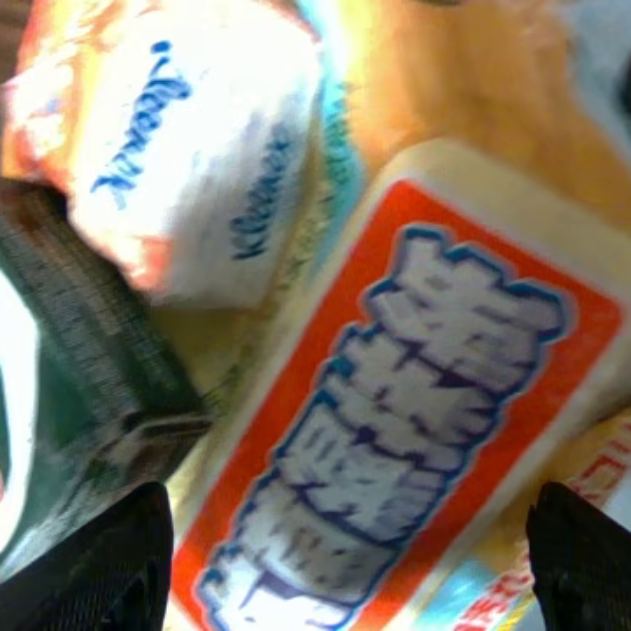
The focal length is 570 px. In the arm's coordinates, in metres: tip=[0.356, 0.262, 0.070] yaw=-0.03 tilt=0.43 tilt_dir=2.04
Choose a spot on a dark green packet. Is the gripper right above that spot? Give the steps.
Dark green packet: at (13, 402)
Going straight down, the gripper lands at: (340, 517)
Error right in the image ≈ -0.046 m
Error up in the image ≈ 0.021 m
Image right, in the arm's axes = (cos(yaw), sin(yaw)) = (cos(-0.03), sin(-0.03)) = (1.000, -0.030)
Image up, in the arm's axes = (-sin(yaw), cos(yaw)) = (0.030, 1.000)
Move = error right × image right + error up × image up = -0.046 × (1.000, -0.030) + 0.021 × (0.030, 1.000) = (-0.045, 0.022) m
Goal = tip + move = (0.356, 0.262) + (-0.045, 0.022) = (0.311, 0.284) m
Length of the move = √((-0.045)² + 0.022²) = 0.050 m
Lined up (within 0.02 m)? 0.050 ≥ 0.02, so no
